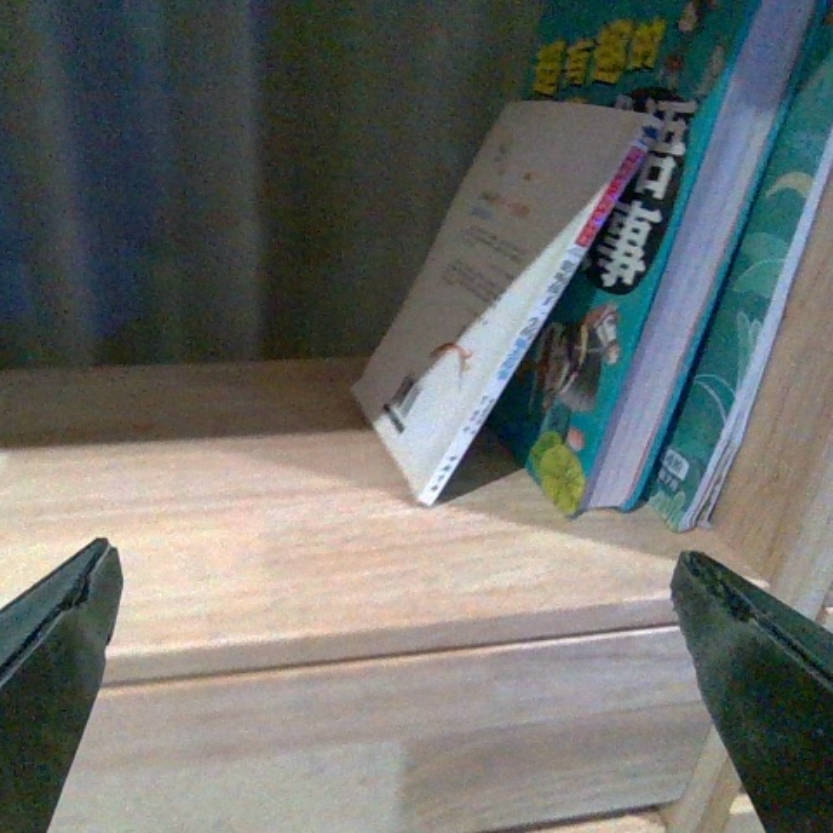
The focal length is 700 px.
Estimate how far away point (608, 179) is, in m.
0.307
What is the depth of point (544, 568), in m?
0.317
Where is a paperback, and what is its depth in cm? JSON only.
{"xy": [472, 294], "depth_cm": 37.9}
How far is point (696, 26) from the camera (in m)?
0.284
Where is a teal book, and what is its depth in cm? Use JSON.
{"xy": [636, 259], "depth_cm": 31.2}
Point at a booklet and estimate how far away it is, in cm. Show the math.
Pixel: (767, 276)
Opposite edges: (733, 264), (790, 284)
Apparent size = √((790 − 733)² + (284 − 264)²) = 60 px
Physical size ≈ 2.4 cm
Depth = focal length × physical size ÷ apparent size = 700 × 2.4 ÷ 60 = 28.0 cm
